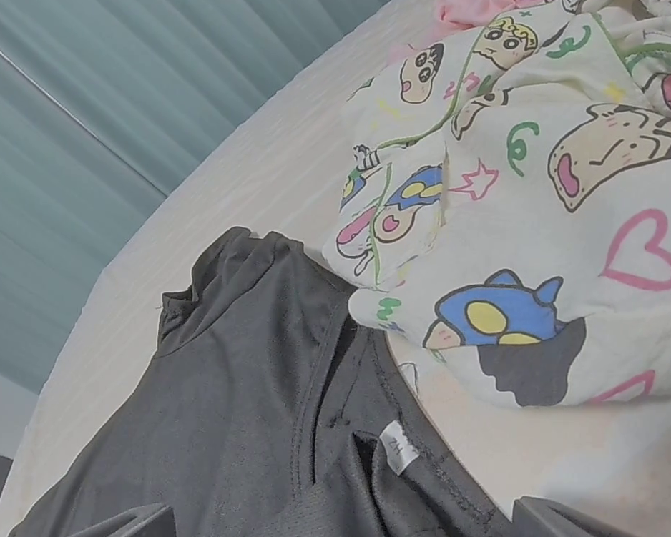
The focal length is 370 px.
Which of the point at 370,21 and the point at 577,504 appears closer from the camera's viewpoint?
the point at 577,504

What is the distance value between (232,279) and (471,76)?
0.233 meters

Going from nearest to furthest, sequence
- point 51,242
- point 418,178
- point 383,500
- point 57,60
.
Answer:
point 383,500 < point 418,178 < point 57,60 < point 51,242

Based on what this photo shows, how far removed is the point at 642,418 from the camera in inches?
3.56

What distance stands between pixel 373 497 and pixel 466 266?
8.7 cm

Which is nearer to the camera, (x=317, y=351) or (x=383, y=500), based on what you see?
(x=383, y=500)

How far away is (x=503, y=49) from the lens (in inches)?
7.27

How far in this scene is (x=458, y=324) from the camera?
0.114 meters

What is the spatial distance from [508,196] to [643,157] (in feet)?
0.189

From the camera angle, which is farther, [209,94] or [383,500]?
[209,94]

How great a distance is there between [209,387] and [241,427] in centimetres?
6.0

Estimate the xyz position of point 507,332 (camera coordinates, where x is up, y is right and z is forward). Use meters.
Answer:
(-0.019, 0.053, 0.107)

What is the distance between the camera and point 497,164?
0.146 metres

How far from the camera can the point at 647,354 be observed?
0.242 ft

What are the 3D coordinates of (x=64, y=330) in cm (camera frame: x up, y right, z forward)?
(-30.7, -154.2, 179.2)

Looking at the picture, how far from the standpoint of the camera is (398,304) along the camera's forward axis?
0.429 ft

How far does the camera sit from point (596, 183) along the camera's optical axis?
0.306 feet

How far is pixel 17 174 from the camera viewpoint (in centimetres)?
133.3

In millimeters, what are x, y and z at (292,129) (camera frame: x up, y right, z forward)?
(231, -71, 607)

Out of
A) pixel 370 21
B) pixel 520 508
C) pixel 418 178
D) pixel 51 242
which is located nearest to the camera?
pixel 520 508

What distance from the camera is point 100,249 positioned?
1613mm

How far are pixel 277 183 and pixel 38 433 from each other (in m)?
0.703
